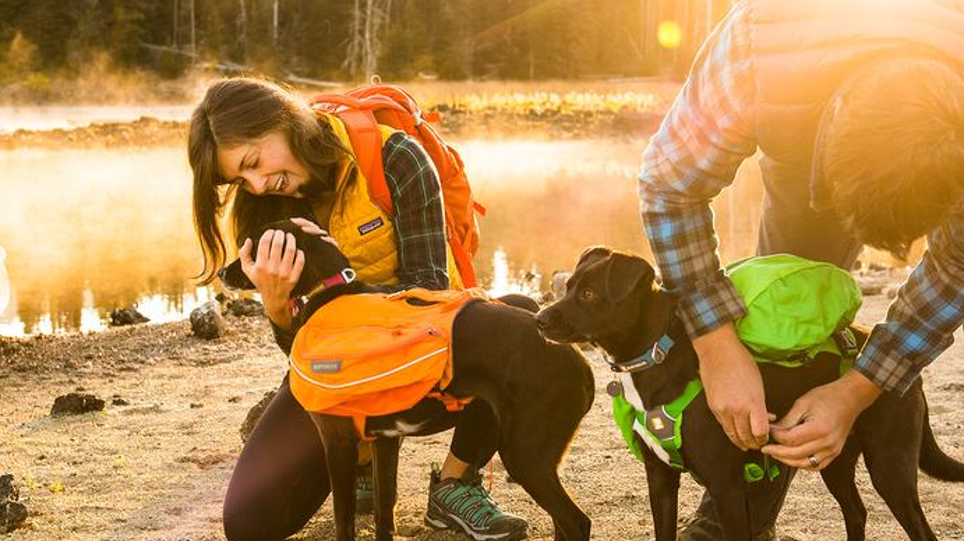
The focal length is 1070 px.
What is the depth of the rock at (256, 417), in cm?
507.8
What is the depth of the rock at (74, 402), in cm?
591.8
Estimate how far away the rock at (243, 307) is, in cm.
885.2
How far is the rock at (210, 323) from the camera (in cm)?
798.0
